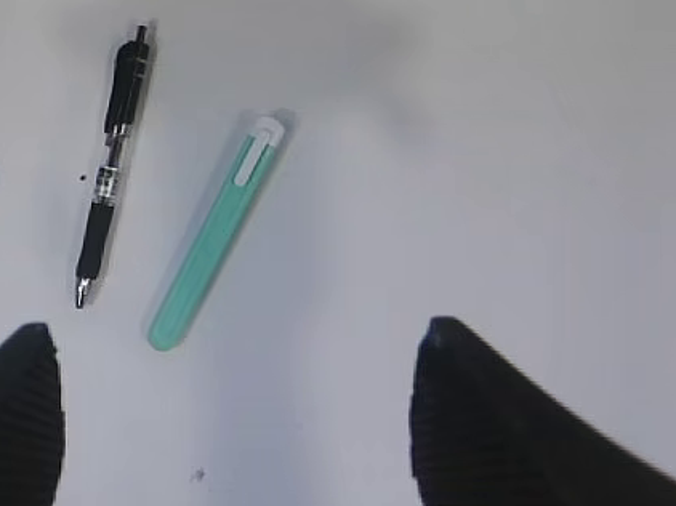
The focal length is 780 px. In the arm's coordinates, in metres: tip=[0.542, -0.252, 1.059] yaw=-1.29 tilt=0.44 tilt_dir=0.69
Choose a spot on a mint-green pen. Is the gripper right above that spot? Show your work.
Mint-green pen: at (221, 231)
Going straight down, the gripper lands at: (321, 219)
Gap right in the image ≈ -0.049 m
Gap up in the image ≈ -0.006 m
Image right, in the arm's axes = (cos(yaw), sin(yaw)) = (cos(-1.29), sin(-1.29)) = (0.277, -0.961)
Image up, in the arm's axes = (-sin(yaw), cos(yaw)) = (0.961, 0.277)
Move = gap right · image right + gap up · image up = -0.049 · (0.277, -0.961) + (-0.006) · (0.961, 0.277) = (-0.019, 0.045) m
New position = tip + move = (0.542, -0.252) + (-0.019, 0.045) = (0.523, -0.207) m
Distance to move = √((-0.019)² + 0.045²) = 0.049 m
Lined up (within 0.02 m)? 0.049 ≥ 0.02, so no
